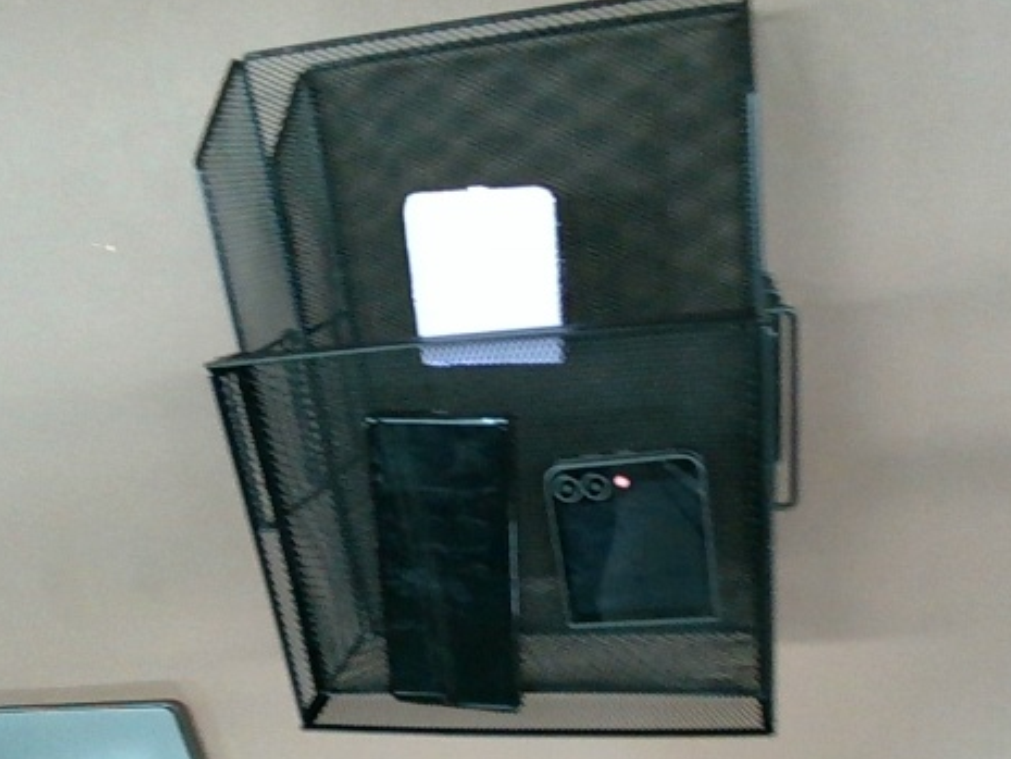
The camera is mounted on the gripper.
<question>Which 3D move takes the squarish phone at (631, 538) to the long phone at (440, 588), stated as camera left/right, up/down and forward/back distances?</question>
<answer>left by 0.09 m, then down by 0.03 m, then forward by 0.03 m</answer>
<question>At a 0.03 m opening, is the long phone at (440, 588) narrow enough for the gripper fingers? True or false?</question>
<answer>false</answer>
